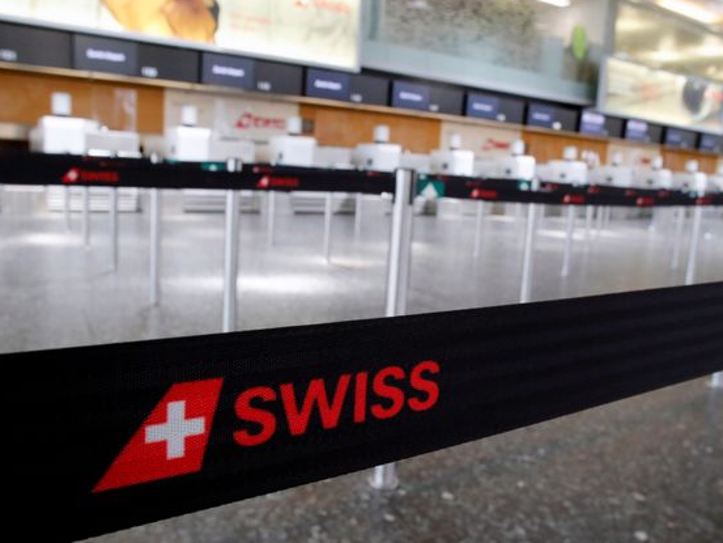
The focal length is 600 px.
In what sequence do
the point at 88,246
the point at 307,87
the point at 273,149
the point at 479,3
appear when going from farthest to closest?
the point at 479,3 → the point at 307,87 → the point at 273,149 → the point at 88,246

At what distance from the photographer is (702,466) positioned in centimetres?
168

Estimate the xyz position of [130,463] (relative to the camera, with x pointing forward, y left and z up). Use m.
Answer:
(0.69, 0.26, -0.22)

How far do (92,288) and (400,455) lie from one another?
2858mm

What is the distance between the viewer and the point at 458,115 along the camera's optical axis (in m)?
10.3

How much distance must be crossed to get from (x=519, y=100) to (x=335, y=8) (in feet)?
13.5

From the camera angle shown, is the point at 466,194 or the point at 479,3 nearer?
the point at 466,194

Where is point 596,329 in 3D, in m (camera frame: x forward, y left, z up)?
(1.05, -0.42, -0.10)

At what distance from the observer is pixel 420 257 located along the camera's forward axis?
5195mm

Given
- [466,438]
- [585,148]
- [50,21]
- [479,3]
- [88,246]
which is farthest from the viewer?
[585,148]

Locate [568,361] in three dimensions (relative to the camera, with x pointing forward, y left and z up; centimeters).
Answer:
(104, -36, -16)

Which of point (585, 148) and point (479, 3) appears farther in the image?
point (585, 148)

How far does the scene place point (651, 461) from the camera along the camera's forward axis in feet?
5.59

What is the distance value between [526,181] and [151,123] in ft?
22.5

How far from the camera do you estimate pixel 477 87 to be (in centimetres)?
1049

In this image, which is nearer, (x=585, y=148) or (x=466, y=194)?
(x=466, y=194)

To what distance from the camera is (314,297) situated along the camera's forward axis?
3.36 meters

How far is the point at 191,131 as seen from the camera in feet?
17.4

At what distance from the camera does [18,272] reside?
12.1 feet

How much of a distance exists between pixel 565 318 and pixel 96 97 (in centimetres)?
849

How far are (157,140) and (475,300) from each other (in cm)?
538

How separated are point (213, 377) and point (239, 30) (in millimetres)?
8300

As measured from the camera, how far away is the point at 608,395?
1.12 meters
